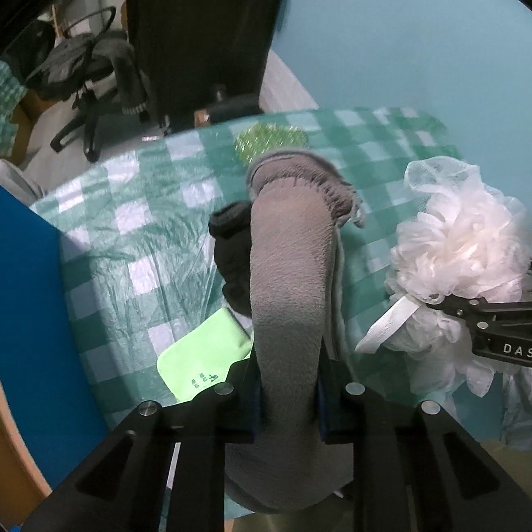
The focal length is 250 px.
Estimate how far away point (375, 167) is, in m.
0.277
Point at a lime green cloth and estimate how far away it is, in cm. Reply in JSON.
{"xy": [202, 356], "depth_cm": 19.6}
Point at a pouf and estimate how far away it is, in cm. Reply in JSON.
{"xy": [464, 246], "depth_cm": 14.3}
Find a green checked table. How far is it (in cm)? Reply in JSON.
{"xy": [125, 229], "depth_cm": 20.3}
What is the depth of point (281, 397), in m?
0.085
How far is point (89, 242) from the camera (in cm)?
19.1
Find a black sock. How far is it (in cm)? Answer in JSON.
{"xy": [233, 254], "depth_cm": 19.1}
